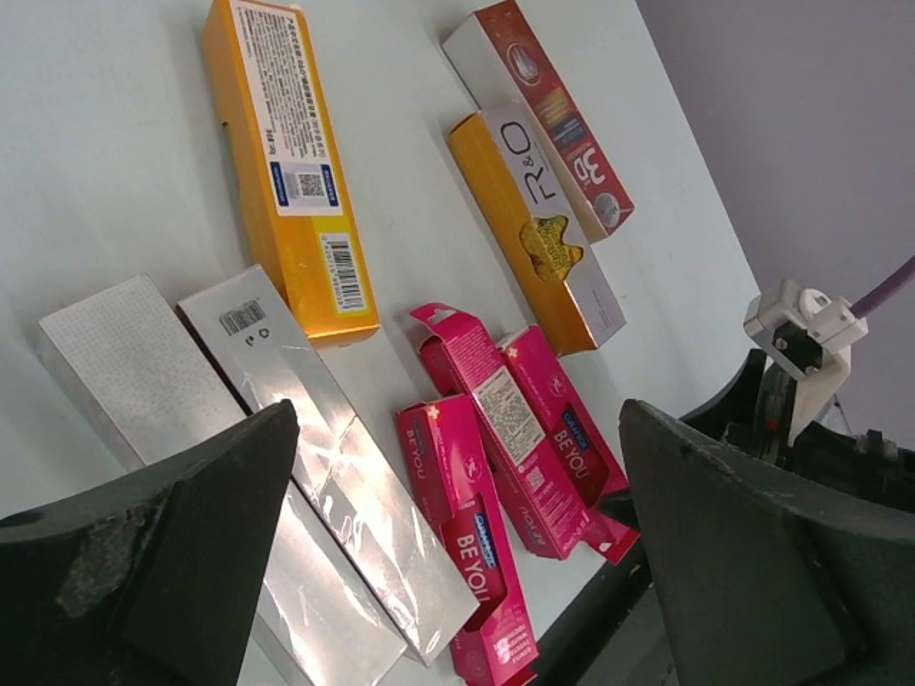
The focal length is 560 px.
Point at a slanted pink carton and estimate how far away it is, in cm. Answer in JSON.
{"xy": [538, 496], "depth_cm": 34.6}
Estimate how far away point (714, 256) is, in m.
0.629
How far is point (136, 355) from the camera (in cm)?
20.9
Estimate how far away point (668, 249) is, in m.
0.570
